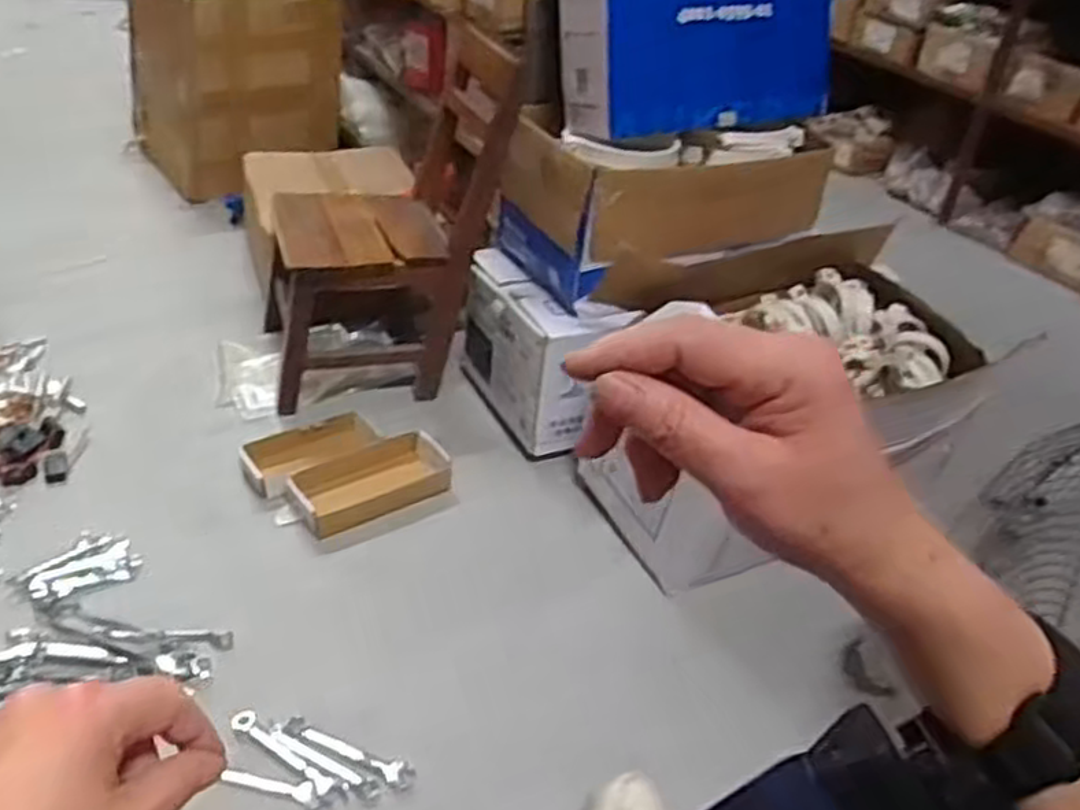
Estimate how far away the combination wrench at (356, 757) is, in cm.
100.9
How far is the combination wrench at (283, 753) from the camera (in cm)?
99.6
